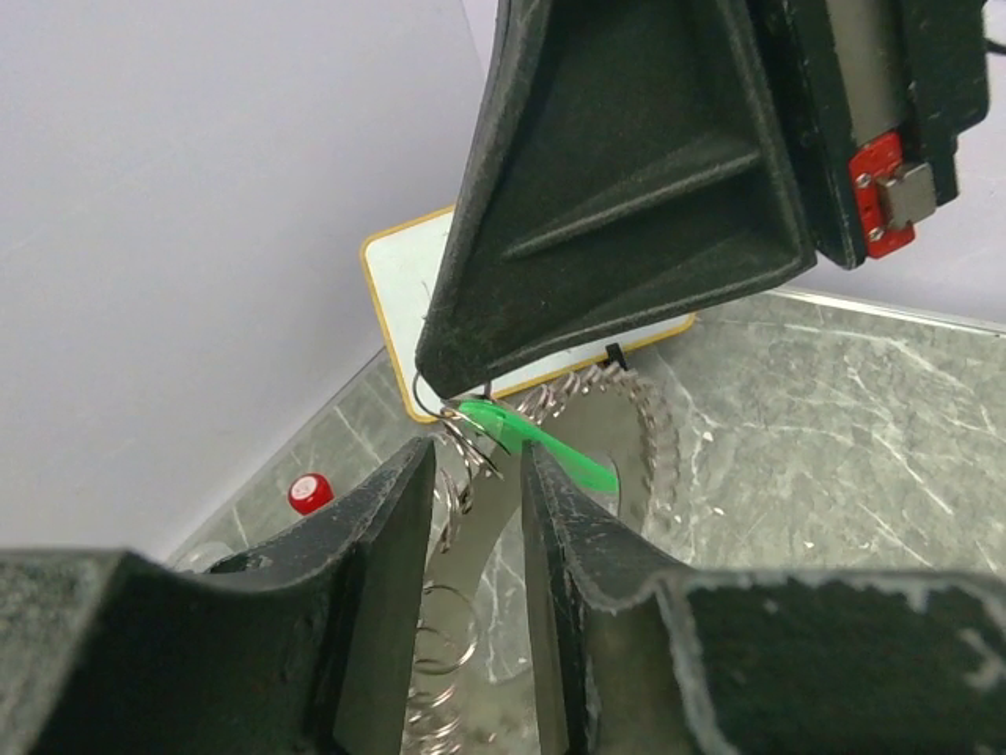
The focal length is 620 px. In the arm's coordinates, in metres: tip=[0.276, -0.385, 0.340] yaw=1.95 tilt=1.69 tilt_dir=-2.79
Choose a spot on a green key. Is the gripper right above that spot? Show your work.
Green key: at (508, 428)
Where the gripper would land: (506, 459)
Gap right in the picture ≈ 0.001 m
Gap up in the picture ≈ 0.008 m
Picture right, in the arm's axes = (cos(yaw), sin(yaw)) = (cos(1.95), sin(1.95)) = (-0.370, 0.929)
Picture up, in the arm's axes = (-sin(yaw), cos(yaw)) = (-0.929, -0.370)
Move = gap right × picture right + gap up × picture up = 0.001 × (-0.370, 0.929) + 0.008 × (-0.929, -0.370) = (-0.008, -0.002) m
Goal = tip + move = (0.276, -0.385) + (-0.008, -0.002) = (0.268, -0.387) m
Distance to move = √((-0.008)² + (-0.002)²) = 0.008 m
Lined up (within 0.02 m)? 0.008 < 0.02, so yes
